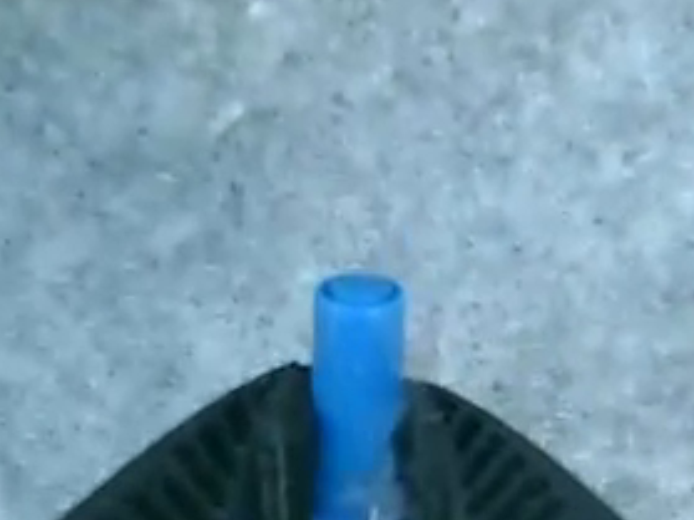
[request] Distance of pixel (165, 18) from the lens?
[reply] 14 centimeters
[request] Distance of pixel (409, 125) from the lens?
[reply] 15 centimeters
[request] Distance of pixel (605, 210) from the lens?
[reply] 15 centimeters
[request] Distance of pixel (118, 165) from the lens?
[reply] 15 centimeters
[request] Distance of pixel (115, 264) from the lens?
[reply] 16 centimeters
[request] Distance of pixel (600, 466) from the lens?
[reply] 17 centimeters
